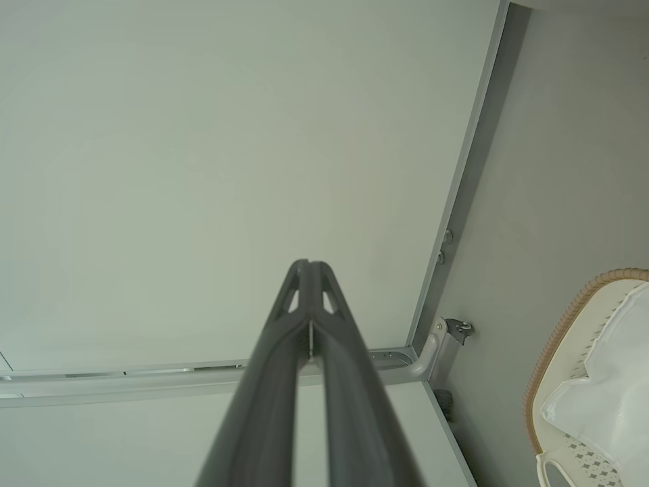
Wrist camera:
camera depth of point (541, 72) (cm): 60.9
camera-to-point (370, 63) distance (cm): 60.6
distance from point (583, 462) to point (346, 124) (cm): 63.0
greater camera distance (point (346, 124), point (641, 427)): point (346, 124)
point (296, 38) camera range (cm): 56.7
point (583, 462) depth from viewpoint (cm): 43.1
